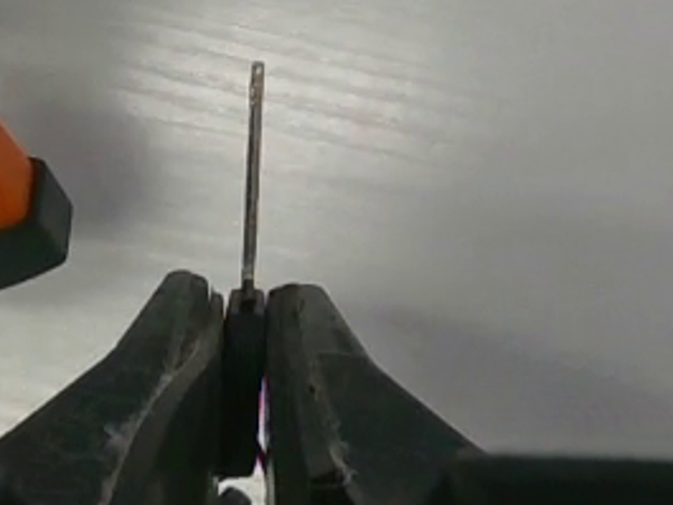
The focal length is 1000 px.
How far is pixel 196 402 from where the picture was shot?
106 millimetres

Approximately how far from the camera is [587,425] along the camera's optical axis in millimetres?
223

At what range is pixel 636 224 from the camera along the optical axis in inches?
8.67

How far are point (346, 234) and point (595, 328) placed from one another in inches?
2.26

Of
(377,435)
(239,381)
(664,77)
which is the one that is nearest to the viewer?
(377,435)

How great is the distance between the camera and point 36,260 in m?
0.19

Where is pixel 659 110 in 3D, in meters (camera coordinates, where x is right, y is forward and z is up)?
(0.069, 0.219, 0.031)

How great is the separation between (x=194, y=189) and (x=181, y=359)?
0.402 ft

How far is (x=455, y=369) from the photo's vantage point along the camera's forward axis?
0.736ft

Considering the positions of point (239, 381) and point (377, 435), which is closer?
point (377, 435)

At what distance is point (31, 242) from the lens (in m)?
0.18

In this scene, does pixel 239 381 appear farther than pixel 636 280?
No

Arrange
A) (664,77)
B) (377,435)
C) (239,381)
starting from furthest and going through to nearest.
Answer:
(664,77) > (239,381) > (377,435)

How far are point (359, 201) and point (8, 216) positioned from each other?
0.08 meters

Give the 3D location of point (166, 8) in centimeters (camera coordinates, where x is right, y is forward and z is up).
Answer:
(-3.9, 22.4, 5.6)

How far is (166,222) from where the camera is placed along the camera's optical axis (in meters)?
0.23

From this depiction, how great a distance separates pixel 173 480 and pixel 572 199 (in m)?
0.15

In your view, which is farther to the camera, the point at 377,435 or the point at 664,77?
the point at 664,77

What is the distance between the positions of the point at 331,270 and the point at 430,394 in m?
0.04

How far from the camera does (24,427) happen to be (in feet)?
0.29

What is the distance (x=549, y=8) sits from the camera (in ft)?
0.72

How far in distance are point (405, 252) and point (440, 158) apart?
0.02 m

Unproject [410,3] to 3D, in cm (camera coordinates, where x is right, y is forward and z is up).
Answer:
(1.6, 22.1, 5.5)
